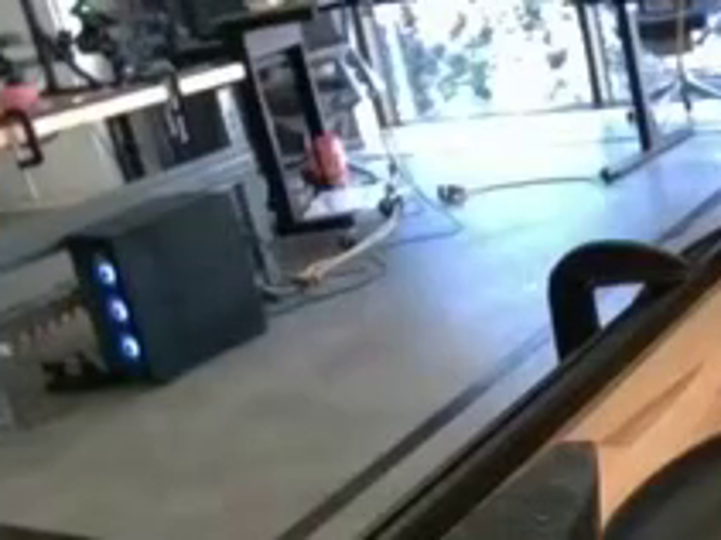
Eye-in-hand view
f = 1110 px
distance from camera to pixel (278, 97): 171 inches
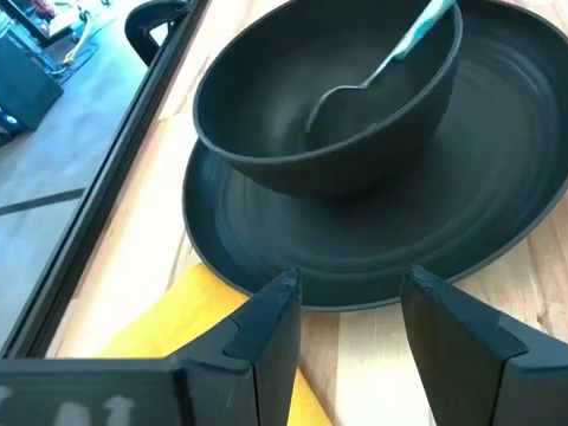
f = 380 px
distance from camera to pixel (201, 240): 9 inches
